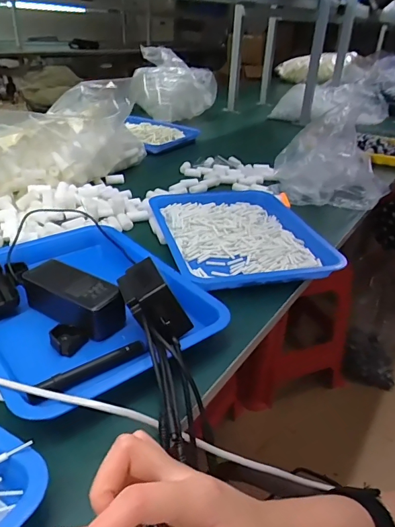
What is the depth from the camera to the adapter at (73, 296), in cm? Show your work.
Edges: (23, 273), (125, 324)
Real size across the line of sight ≈ 14.1 cm
Apparent size = √((125 - 23)² + (324 - 273)²) = 114 px
Focal length ≈ 410 px
Depth = focal length · real size / apparent size = 410 · 14.1 / 114 = 50.7 cm
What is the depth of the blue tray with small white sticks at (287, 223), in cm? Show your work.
Edges: (179, 270), (344, 257)
Real size across the line of sight ≈ 28.9 cm
Apparent size = √((344 - 179)² + (270 - 257)²) = 166 px
Depth = focal length · real size / apparent size = 410 · 28.9 / 166 = 71.4 cm
